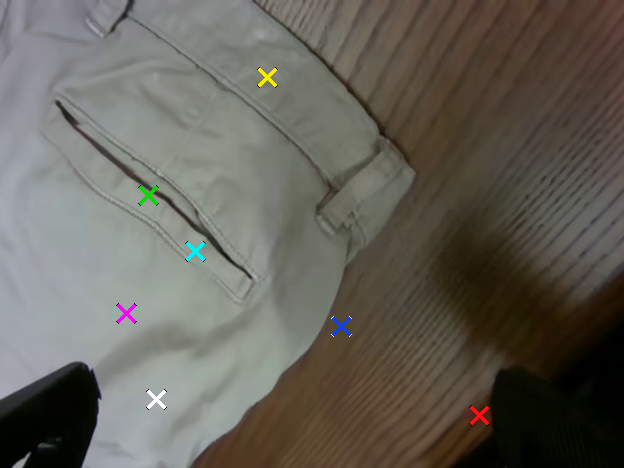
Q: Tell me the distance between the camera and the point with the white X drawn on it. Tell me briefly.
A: Looks like 27 centimeters.
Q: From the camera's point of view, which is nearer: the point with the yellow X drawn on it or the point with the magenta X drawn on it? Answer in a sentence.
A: The point with the yellow X drawn on it is closest.
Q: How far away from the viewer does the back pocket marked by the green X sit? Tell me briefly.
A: Estimated at 23 centimeters.
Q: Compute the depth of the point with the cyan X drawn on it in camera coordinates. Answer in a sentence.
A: That's 23 centimeters.
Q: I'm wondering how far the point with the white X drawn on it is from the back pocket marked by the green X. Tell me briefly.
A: Roughly 13 centimeters.
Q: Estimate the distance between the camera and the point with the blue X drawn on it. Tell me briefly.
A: Approximately 25 centimeters.
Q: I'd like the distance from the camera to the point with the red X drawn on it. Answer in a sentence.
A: The camera is 23 centimeters from the point with the red X drawn on it.
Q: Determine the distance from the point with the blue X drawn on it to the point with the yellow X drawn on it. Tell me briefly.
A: About 14 centimeters, straight-line.
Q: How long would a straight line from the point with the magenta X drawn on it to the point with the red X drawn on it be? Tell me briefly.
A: Around 21 centimeters.
